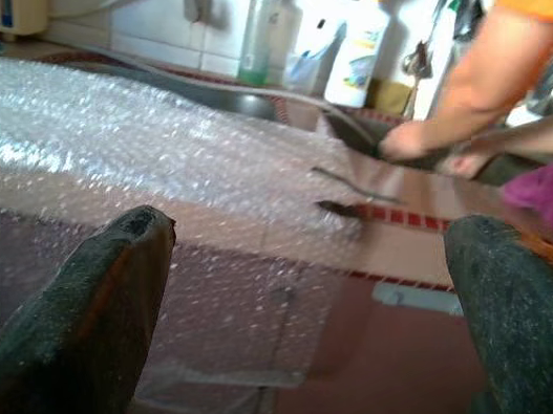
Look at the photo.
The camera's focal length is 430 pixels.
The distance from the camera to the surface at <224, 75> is 35.1 inches.
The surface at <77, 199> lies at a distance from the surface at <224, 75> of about 22.8 inches.
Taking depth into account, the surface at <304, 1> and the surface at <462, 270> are 34.6 inches apart.
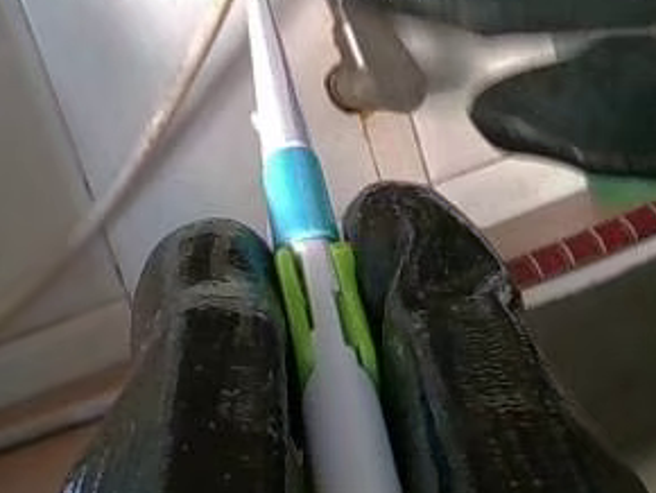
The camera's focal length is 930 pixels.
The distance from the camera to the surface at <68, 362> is 20.1 inches.
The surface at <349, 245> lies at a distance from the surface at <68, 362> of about 17.4 inches.
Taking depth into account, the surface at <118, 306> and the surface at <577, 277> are 9.9 inches apart.
